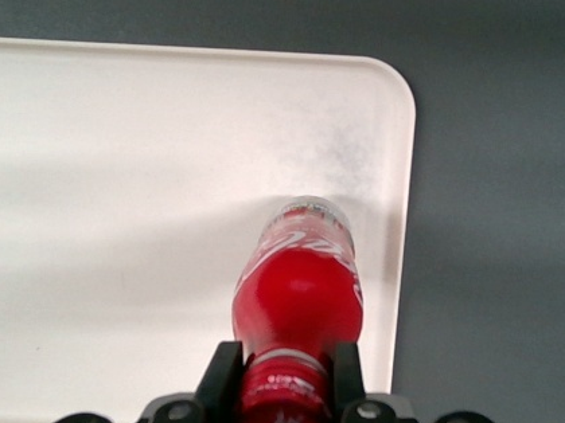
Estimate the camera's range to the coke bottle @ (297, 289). 184 millimetres
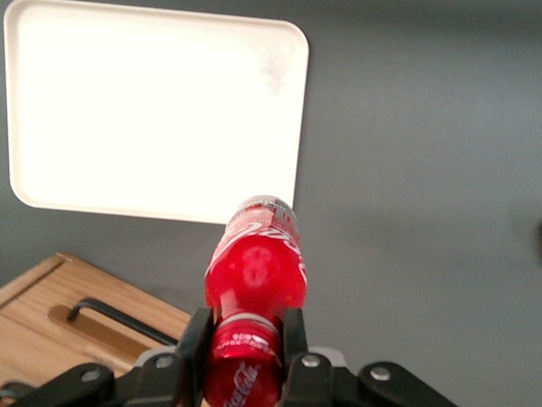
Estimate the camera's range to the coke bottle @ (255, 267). 182 millimetres
